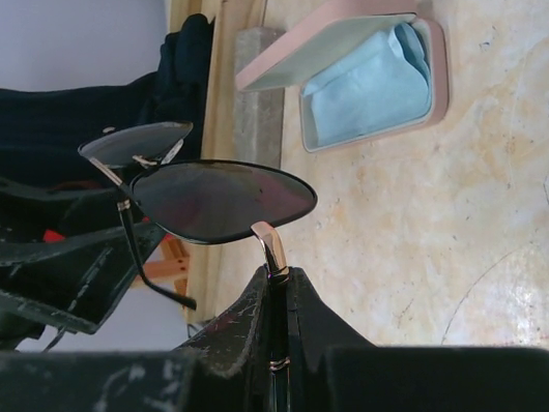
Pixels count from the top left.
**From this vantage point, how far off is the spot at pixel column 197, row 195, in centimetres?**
About 13.7 cm

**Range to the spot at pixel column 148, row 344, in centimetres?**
About 87.7 cm

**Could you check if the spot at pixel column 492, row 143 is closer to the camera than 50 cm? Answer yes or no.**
Yes

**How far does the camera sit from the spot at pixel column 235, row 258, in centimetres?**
About 61.9 cm

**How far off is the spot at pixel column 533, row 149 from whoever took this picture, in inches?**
About 8.3 in

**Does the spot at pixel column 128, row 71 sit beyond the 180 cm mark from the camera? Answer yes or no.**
No

